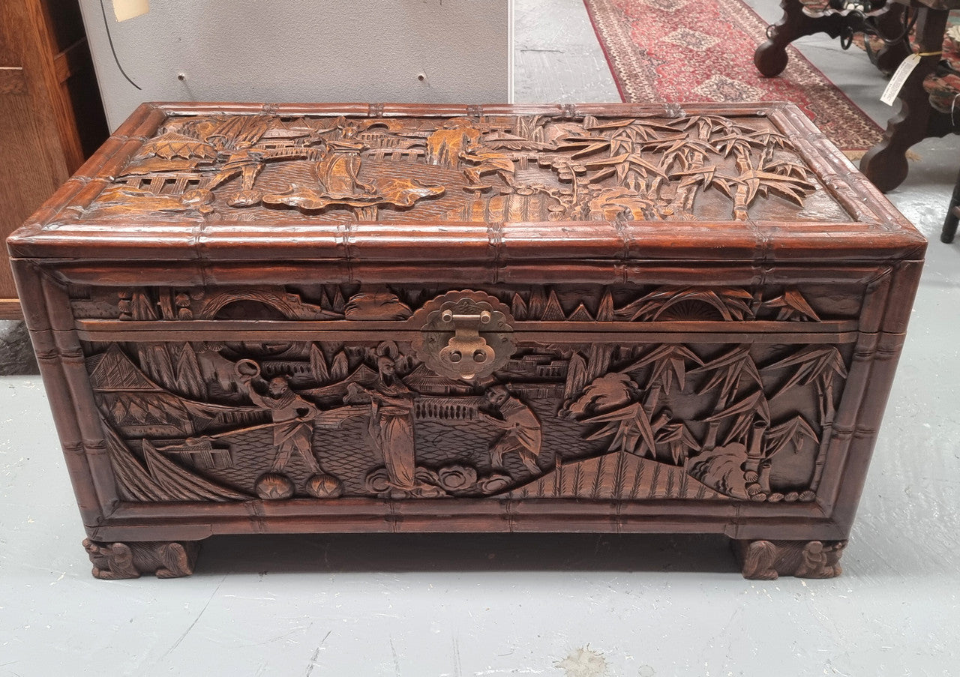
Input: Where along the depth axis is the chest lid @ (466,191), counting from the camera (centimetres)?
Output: 143.7 cm.
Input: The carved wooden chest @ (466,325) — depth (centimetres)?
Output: 133.7 cm.
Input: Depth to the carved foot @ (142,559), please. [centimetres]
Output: 148.1 cm.
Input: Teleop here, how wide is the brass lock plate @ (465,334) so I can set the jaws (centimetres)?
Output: 10.3 cm.
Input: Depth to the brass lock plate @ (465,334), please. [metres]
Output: 1.344 m.
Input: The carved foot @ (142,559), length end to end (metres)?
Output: 0.127 m.
